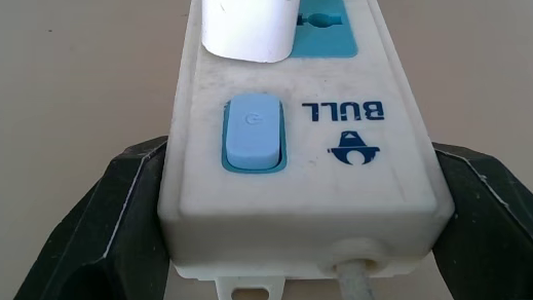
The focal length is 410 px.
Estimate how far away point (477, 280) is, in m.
0.069
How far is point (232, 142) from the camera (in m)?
0.078
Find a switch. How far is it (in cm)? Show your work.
Location: (252, 134)
Endpoints: (223, 131), (283, 133)
Size in pixels = sqrt((283 - 223)^2 + (133 - 131)^2) = 60 px
Actual size: about 1.2 cm
Distance from the camera = focal length * actual size / size in pixels = 410 * 1.2 / 60 = 8.2 cm
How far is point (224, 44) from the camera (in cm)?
9.5
